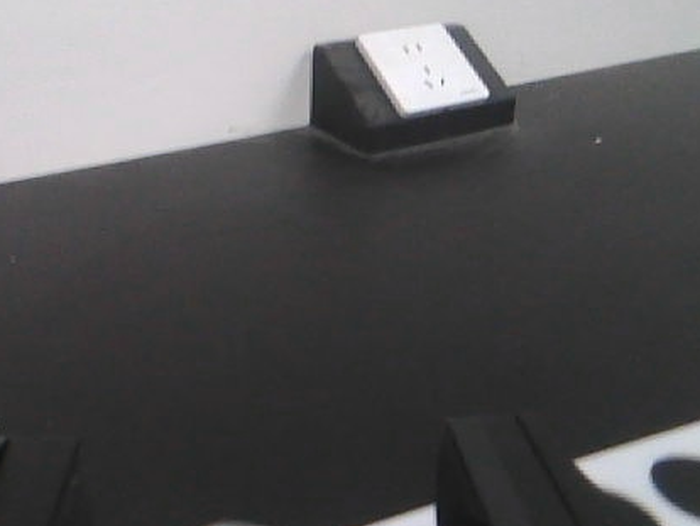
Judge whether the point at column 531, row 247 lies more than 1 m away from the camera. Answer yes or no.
No

